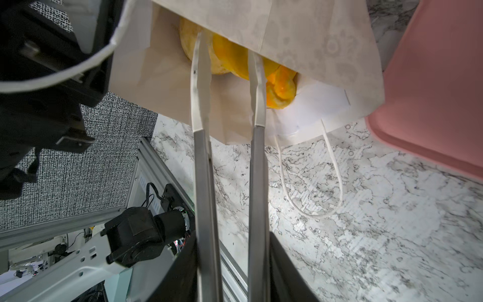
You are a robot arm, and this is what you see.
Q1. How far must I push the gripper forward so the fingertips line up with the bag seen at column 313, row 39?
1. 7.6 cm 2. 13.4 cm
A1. 1.

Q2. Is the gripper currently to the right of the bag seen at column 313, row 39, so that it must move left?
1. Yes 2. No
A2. 2.

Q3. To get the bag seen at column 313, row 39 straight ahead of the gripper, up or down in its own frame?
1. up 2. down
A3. 1.

